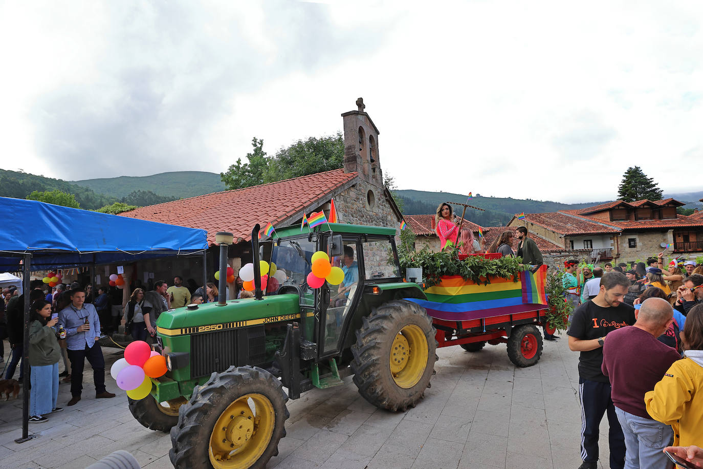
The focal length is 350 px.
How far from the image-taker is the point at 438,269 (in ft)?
16.8

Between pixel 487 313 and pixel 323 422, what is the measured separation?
2.80 meters

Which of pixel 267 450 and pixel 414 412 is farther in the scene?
pixel 414 412

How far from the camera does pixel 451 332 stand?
5285 millimetres

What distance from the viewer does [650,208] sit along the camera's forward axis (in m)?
34.7

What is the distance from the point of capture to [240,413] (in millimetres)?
2996

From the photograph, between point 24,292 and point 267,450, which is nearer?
point 267,450

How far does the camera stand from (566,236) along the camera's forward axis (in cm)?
3134

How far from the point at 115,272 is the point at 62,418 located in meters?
8.70

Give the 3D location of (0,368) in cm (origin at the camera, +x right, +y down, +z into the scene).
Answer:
(-733, 279, 727)

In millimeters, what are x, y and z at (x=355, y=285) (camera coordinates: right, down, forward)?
(53, 617, 4219)

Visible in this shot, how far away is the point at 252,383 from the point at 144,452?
1565mm

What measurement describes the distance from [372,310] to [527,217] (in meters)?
39.6

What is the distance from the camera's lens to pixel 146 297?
6363 mm

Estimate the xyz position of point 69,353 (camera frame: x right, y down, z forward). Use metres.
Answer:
(-4.12, 1.74, 5.09)

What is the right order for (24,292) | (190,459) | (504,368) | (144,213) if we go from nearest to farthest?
1. (190,459)
2. (24,292)
3. (504,368)
4. (144,213)

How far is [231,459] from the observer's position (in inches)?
117

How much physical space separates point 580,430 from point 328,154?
67.6ft

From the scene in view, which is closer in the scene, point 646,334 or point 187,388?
point 646,334

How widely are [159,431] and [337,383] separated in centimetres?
204

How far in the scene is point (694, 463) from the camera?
1641 mm

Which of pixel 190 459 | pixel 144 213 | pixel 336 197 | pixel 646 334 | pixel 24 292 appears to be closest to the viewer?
pixel 646 334

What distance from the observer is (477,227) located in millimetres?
20156
